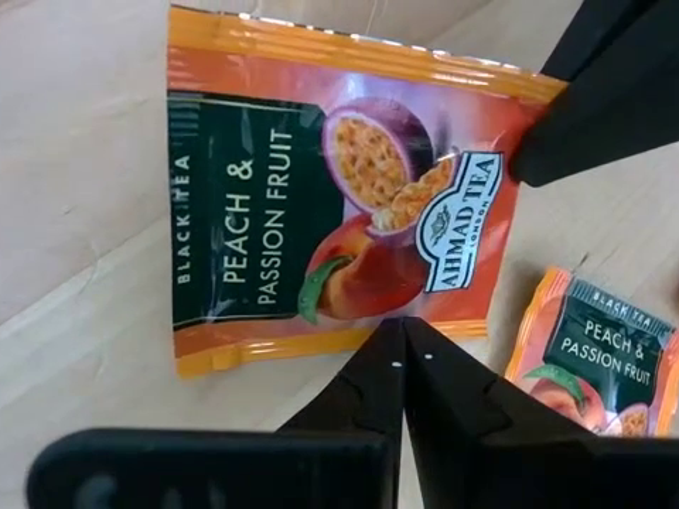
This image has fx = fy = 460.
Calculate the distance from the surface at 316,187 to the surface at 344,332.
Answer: They're about 3.3 centimeters apart.
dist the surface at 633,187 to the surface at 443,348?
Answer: Roughly 8.9 centimeters in a straight line.
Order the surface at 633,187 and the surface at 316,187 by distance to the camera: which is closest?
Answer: Going with the surface at 316,187.
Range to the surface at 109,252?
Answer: Somewhere near 8.6 centimeters.
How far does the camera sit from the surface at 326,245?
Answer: About 8.6 centimeters.
